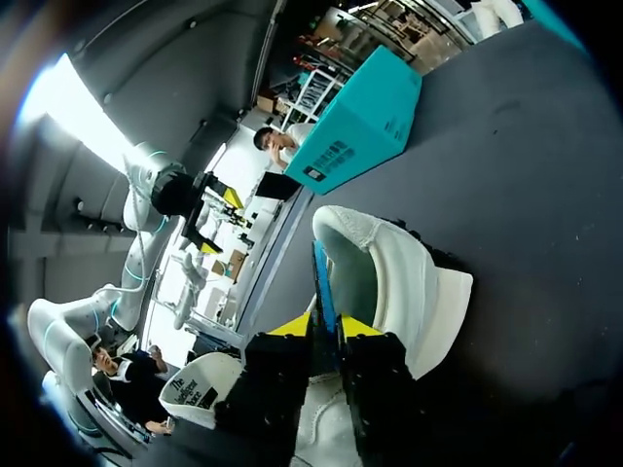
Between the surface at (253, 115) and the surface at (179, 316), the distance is 4.87 m.
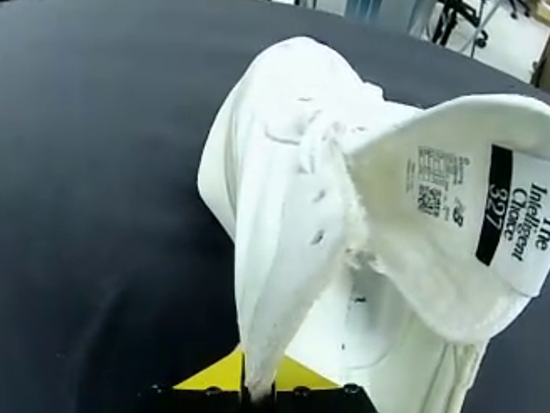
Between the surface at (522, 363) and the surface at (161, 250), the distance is 0.30 m.
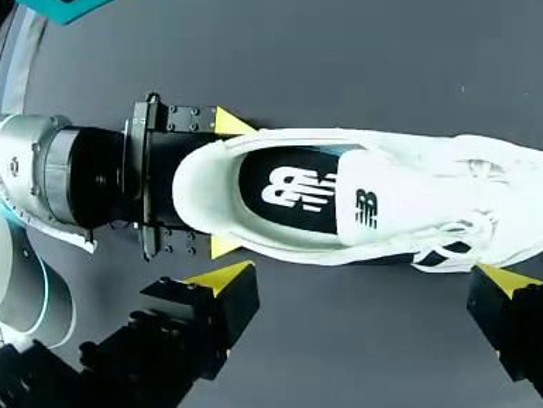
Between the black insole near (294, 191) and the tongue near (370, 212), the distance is 0.07 m.
